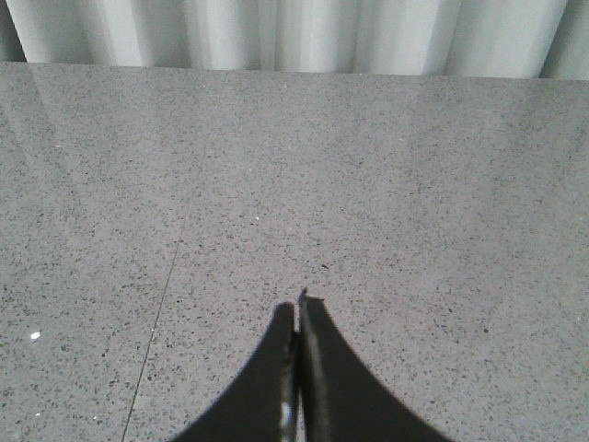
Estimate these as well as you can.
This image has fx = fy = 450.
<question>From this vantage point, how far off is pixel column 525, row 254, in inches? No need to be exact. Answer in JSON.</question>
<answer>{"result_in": 15}</answer>
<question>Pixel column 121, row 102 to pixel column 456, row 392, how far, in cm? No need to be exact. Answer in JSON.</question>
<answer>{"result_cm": 48}</answer>
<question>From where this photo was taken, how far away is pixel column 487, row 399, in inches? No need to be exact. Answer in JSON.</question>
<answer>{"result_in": 11}</answer>
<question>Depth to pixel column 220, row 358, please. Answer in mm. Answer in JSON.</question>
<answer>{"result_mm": 305}</answer>
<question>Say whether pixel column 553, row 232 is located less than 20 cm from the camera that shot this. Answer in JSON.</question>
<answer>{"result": false}</answer>
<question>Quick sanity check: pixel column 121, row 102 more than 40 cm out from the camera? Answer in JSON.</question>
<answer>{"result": true}</answer>
